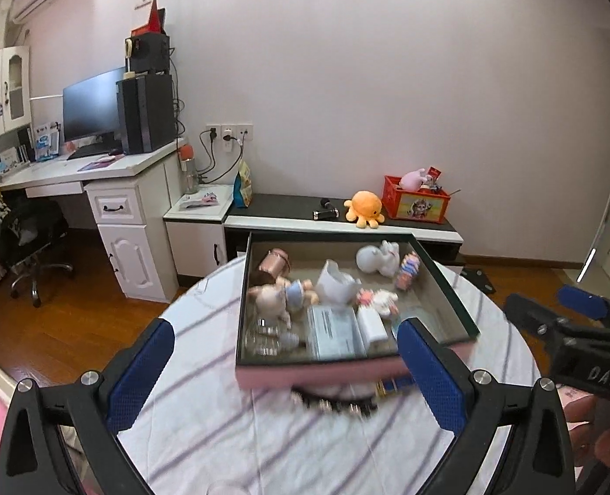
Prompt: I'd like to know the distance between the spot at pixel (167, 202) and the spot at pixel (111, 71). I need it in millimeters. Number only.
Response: 819

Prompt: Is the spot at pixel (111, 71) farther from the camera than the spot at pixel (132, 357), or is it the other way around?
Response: spot at pixel (111, 71)

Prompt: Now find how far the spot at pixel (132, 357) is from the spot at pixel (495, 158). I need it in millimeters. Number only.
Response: 1883

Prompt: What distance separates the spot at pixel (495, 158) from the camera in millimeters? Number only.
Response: 1325

